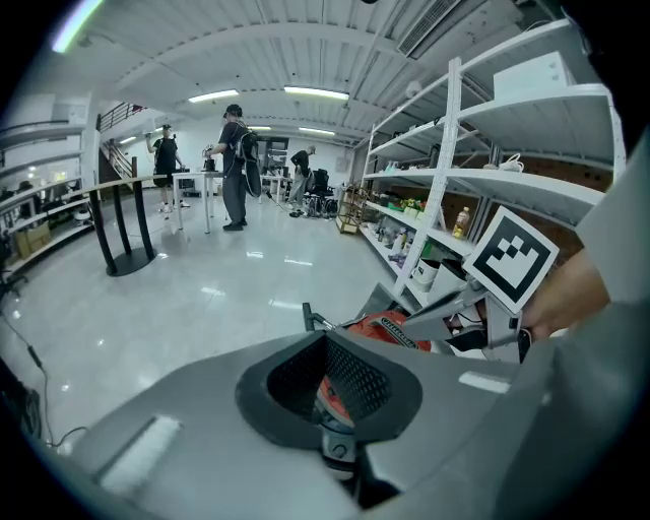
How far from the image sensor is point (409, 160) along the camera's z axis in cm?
206.0

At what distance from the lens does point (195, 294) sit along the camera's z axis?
2.726ft

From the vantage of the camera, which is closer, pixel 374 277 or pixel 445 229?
pixel 445 229

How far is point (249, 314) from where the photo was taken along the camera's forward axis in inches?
32.11

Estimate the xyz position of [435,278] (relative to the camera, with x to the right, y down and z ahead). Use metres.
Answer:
(0.688, 0.129, 0.832)

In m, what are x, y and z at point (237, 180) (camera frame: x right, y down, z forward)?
(-1.103, -0.986, 1.674)

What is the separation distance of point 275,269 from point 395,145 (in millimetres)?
2045

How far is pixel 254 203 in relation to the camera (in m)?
3.72

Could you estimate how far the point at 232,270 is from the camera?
1136mm

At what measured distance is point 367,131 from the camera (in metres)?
4.29

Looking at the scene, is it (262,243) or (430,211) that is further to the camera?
(262,243)

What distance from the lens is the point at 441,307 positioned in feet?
0.50

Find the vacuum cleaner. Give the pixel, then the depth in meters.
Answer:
(391, 328), 0.311 meters

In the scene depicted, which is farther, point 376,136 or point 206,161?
point 376,136

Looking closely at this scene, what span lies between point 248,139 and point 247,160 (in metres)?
0.26

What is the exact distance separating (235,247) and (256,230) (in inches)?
24.41

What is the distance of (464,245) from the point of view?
0.72 meters

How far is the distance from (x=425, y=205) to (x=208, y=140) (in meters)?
6.05
